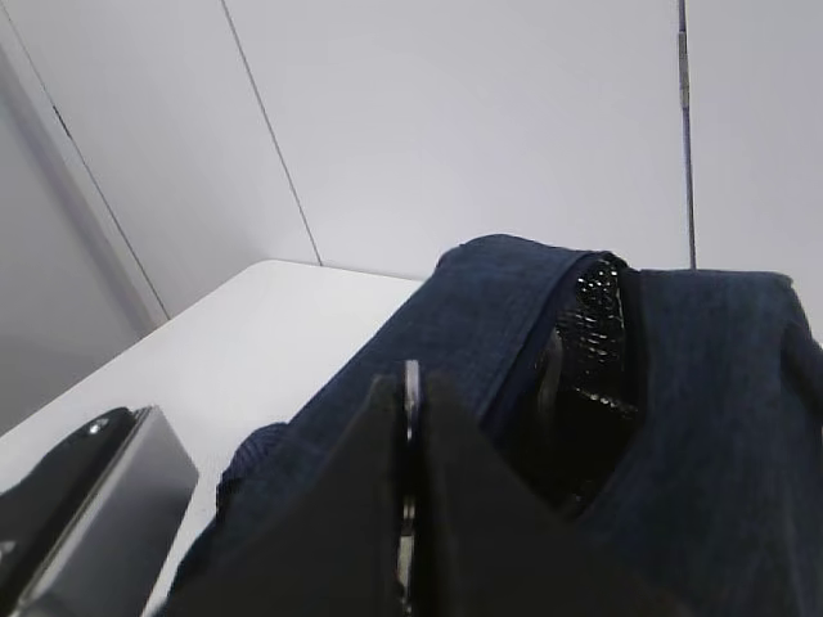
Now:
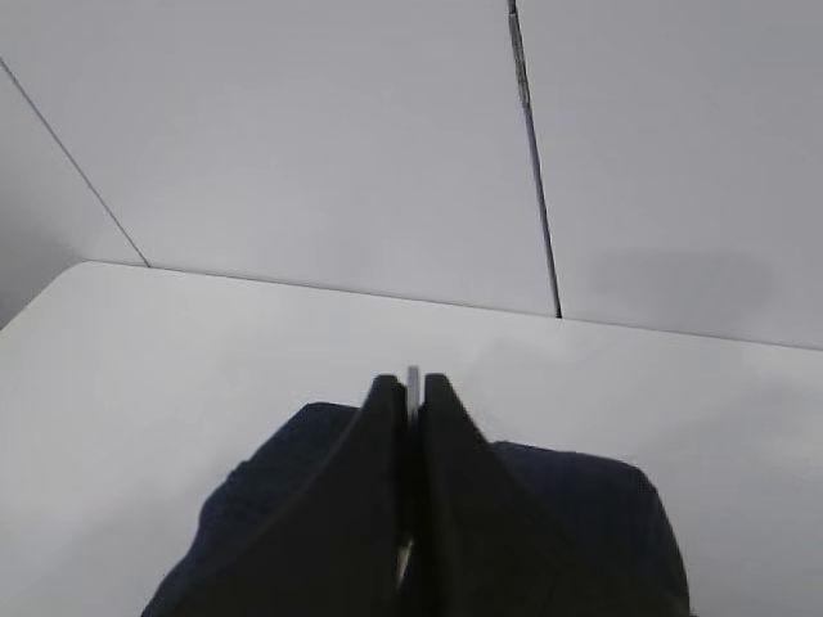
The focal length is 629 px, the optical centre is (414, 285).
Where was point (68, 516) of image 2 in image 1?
[241, 428]
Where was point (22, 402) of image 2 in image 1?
[208, 350]
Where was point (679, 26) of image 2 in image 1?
out of view
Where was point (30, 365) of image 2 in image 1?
[216, 326]
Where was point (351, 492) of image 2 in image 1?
on the gripper
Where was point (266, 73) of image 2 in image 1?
[464, 85]
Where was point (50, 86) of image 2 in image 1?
[285, 99]
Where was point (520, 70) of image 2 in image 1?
[682, 77]
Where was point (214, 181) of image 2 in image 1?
[397, 183]
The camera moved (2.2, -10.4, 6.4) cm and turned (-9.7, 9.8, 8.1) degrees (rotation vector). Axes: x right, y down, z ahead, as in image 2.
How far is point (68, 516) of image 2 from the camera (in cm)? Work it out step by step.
Same point in image 1: (241, 428)
Lens distortion: small
Without the rotation = (241, 428) rotated by (9.7, -9.8, -8.1) degrees = (141, 356)
Parallax in y = 356 - 516 = -160 px
Pixels from centre = 356 - 285 = 71 px
Depth = (focal length * move down - pixels from centre * move ahead) / parallax = (629 * (-10.4) - 71 * 6.4) / (-160) = (-6541.6 - 454.4) / (-160) = -6996 / (-160) = 43.7 cm
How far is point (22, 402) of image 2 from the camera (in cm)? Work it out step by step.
Same point in image 1: (208, 350)
Lens distortion: small
Without the rotation = (208, 350) rotated by (9.7, -9.8, -8.1) degrees = (87, 282)
Parallax in y = 282 - 402 = -120 px
Pixels from centre = 282 - 285 = -3 px
Depth = (focal length * move down - pixels from centre * move ahead) / parallax = (629 * (-10.4) - (-3) * 6.4) / (-120) = (-6541.6 - (-19.2)) / (-120) = -6522.4 / (-120) = 54.4 cm
